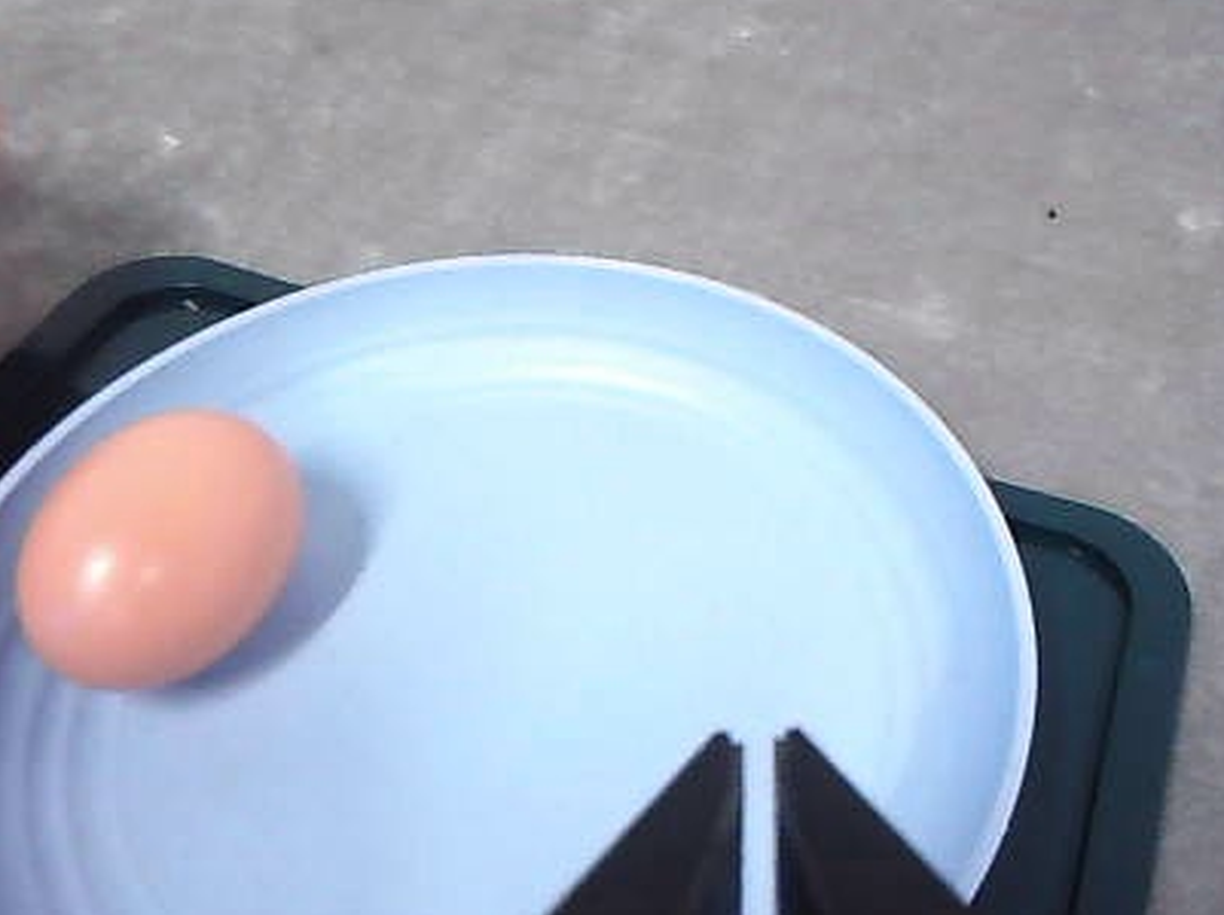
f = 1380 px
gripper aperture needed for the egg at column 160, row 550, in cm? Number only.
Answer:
5.5
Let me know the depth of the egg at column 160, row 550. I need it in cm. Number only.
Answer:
24.0
